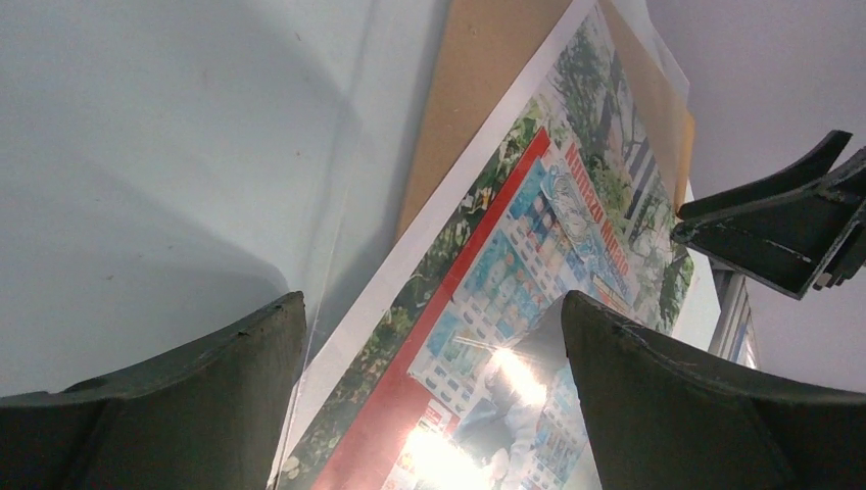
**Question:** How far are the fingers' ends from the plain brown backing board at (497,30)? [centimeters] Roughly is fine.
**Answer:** About 14 cm.

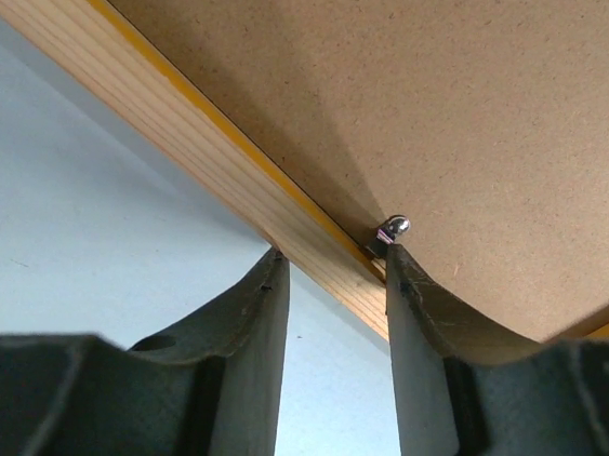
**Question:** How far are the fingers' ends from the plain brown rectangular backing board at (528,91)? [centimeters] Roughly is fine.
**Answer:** About 7 cm.

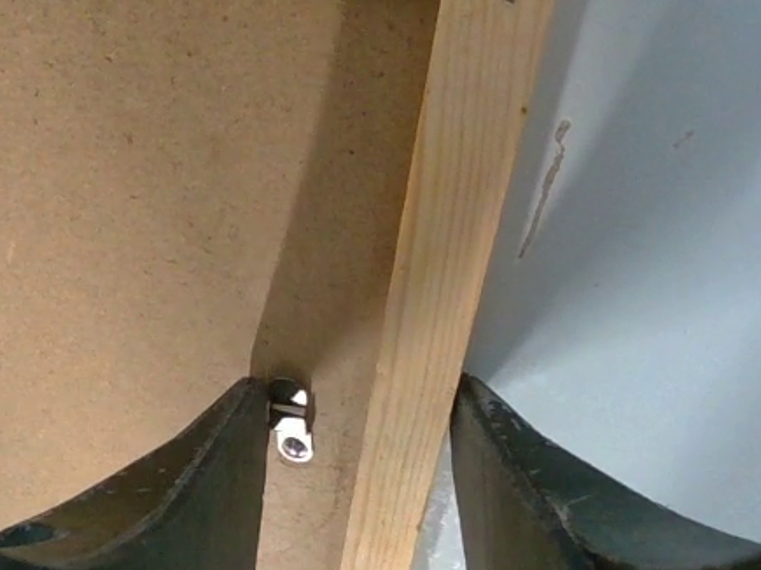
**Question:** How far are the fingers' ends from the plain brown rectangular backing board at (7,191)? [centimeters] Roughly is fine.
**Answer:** About 8 cm.

